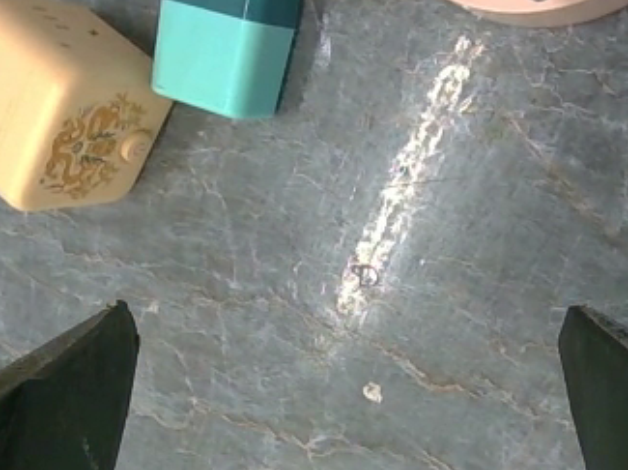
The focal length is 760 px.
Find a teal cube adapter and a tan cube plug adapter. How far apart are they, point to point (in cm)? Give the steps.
Teal cube adapter: pixel (227, 33), depth ~ 24.1 cm
Tan cube plug adapter: pixel (41, 97), depth ~ 23.7 cm
Difference across the image ~ 6.2 cm
Depth difference = 24.1 - 23.7 = 0.4 cm
Total distance = sqrt(difference across the image**2 + depth difference**2) = sqrt(6.2**2 + 0.4**2) = 6.2 cm
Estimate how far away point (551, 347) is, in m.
0.234
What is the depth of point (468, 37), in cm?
23.4
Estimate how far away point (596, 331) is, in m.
0.129
